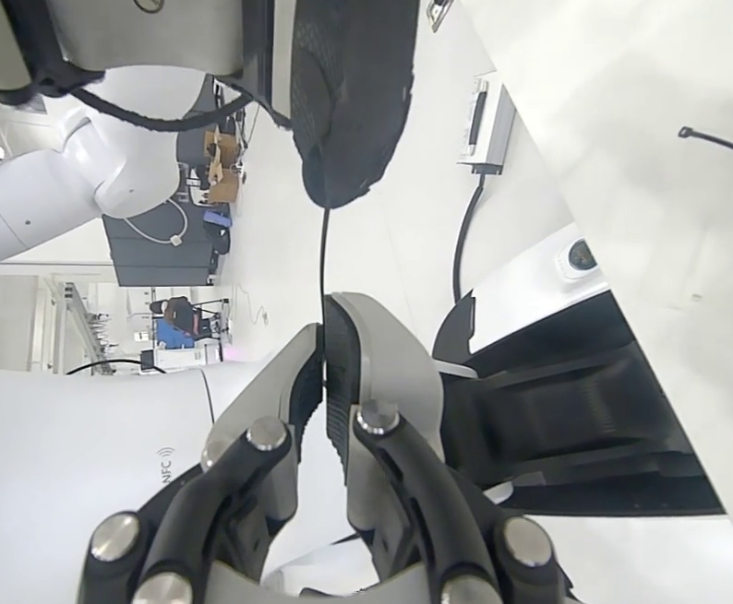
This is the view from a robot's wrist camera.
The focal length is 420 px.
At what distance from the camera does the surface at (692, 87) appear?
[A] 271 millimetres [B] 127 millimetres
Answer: A
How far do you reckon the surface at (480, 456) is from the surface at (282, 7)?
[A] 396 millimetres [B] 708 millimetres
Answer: B
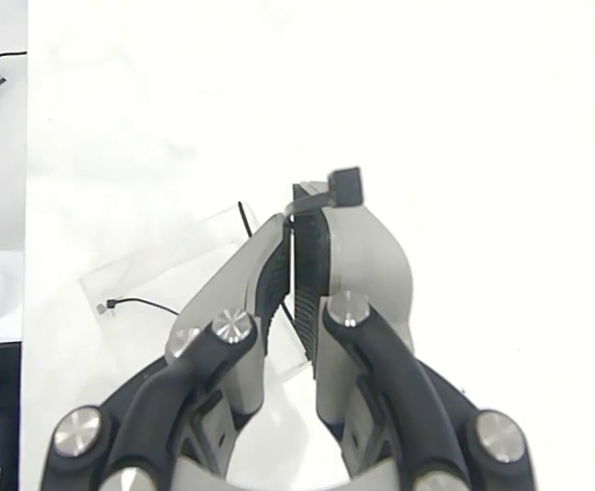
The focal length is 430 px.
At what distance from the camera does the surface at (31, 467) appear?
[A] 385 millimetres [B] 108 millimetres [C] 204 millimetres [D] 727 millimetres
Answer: C
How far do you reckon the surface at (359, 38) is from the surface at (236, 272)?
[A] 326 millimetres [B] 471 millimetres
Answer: A
